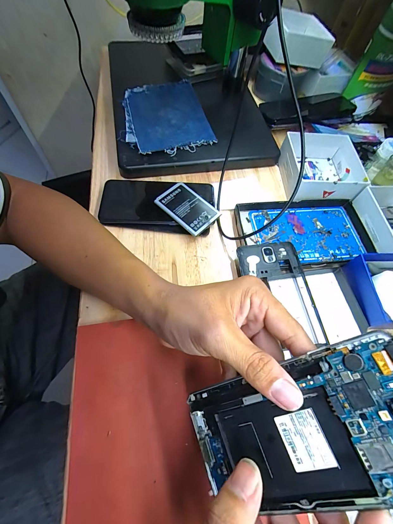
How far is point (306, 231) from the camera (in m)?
0.327
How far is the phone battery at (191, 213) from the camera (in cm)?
32.9
